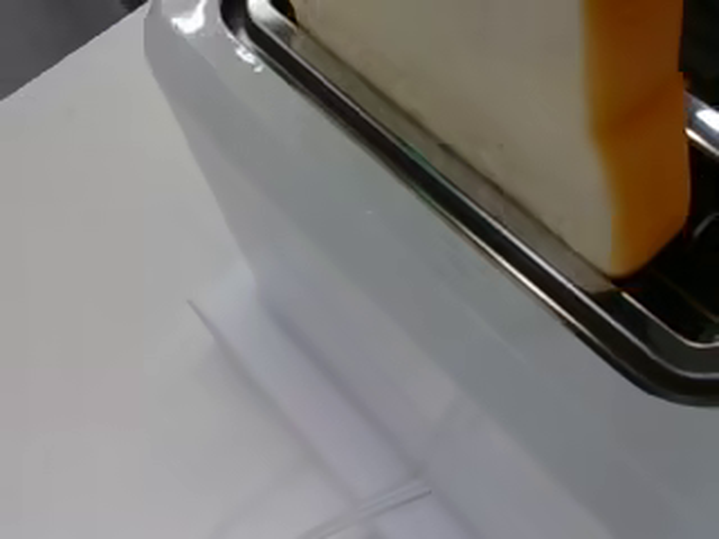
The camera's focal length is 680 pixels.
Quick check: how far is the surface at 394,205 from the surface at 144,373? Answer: 24.9 cm
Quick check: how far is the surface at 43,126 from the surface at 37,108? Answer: 1.8 cm
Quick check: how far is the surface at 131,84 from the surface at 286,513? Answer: 29.3 cm
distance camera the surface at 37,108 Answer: 45.5 cm
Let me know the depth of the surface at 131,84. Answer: 44.9 cm
